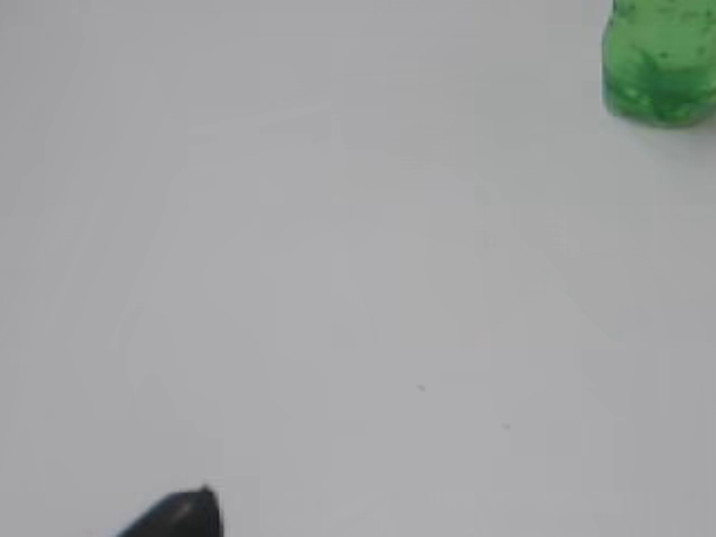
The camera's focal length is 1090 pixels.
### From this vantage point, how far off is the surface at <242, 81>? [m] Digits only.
0.517

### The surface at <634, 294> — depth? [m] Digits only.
0.406

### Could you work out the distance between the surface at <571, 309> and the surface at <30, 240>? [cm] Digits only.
21.6

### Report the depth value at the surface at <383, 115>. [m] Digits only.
0.492

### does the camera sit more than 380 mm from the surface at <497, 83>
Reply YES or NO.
YES

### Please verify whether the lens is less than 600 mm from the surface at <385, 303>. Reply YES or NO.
YES

